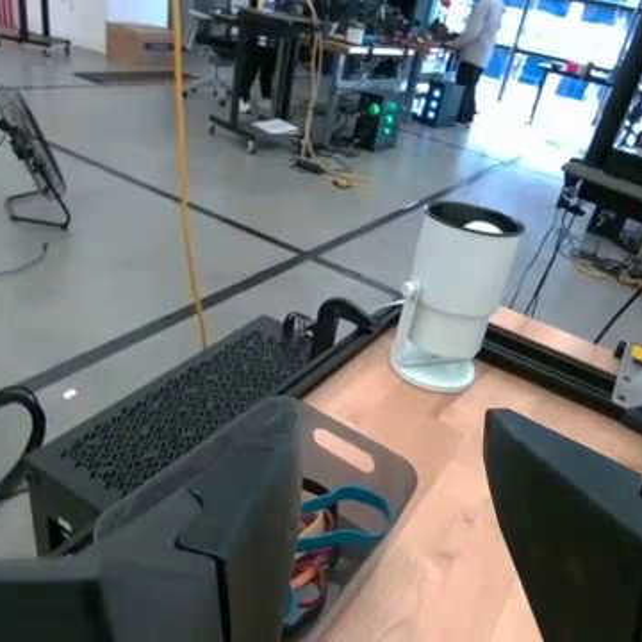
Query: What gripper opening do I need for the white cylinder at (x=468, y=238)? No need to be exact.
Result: Approx. 10 cm
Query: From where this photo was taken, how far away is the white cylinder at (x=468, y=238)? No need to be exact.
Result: Approx. 57 cm
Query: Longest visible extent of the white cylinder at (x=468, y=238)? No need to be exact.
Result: Approx. 17 cm
